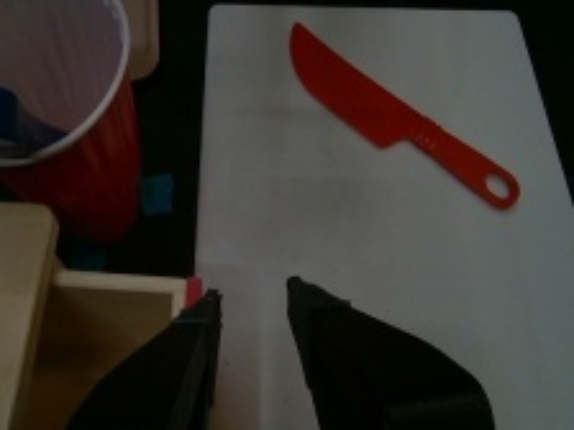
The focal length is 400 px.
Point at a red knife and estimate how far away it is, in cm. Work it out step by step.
Location: (370, 108)
Opposite edges: (380, 148), (408, 108)
Size in the image = √((408 − 380)² + (148 − 108)²) = 49 px
Physical size ≈ 3.4 cm
Distance from the camera = focal length × physical size / size in the image = 400 × 3.4 / 49 = 27.8 cm
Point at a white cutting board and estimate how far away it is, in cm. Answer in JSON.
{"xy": [288, 188], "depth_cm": 26.2}
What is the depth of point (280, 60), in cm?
30.0
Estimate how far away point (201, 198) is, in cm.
26.0
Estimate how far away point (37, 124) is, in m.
0.159
